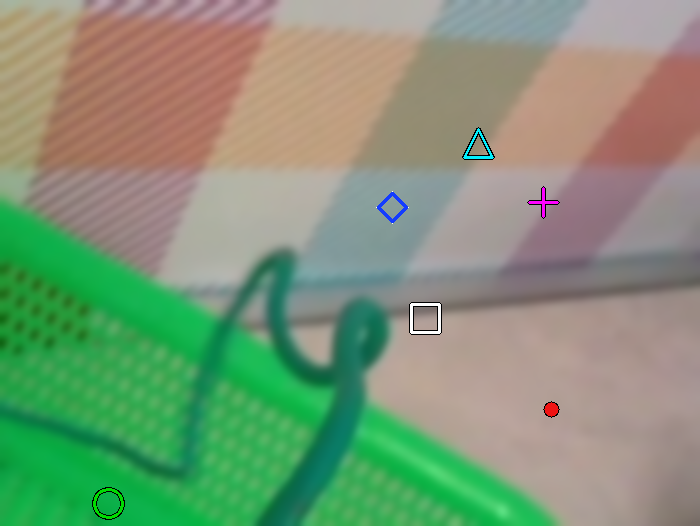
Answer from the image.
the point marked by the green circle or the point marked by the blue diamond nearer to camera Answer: the point marked by the green circle
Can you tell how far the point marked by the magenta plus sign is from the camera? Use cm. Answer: 68.9 centimeters
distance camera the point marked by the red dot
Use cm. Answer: 63.2 centimeters
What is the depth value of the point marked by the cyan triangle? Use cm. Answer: 60.5 centimeters
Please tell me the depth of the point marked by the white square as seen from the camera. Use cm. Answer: 63.7 centimeters
